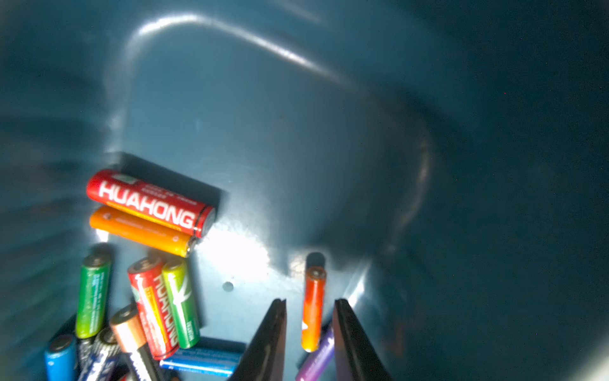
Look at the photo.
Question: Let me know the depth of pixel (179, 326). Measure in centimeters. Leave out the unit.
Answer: 10.9

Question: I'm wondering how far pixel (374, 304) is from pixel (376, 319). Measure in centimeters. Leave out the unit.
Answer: 0.6

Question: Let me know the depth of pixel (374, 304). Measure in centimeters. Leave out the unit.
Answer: 10.7

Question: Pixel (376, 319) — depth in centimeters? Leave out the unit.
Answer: 10.3

